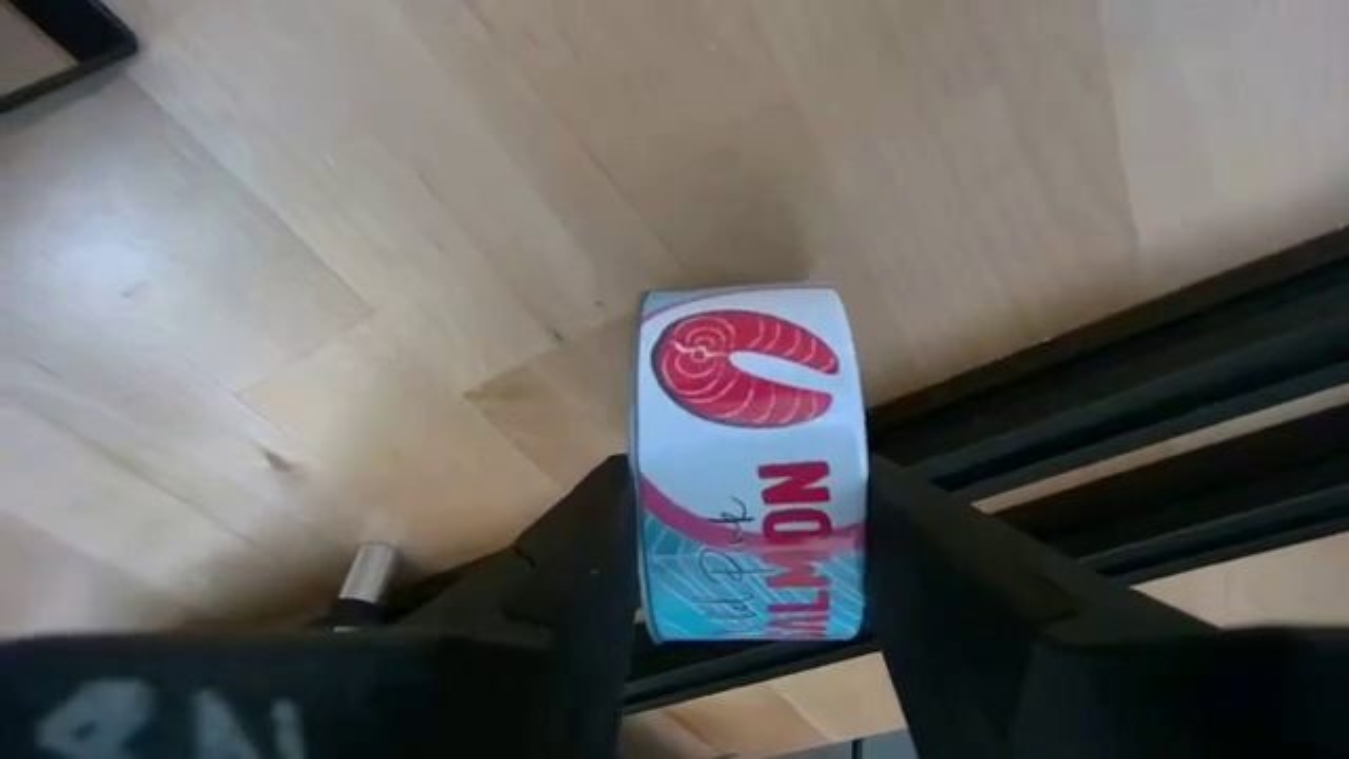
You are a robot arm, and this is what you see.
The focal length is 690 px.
how big is the salmon can at (747,441) lengthwise
(A) 3.2cm
(B) 5.5cm
(B)
Width across the salmon can at (747,441), please.
(A) 1.7cm
(B) 3.3cm
(C) 0.9cm
(D) 0.5cm
(B)
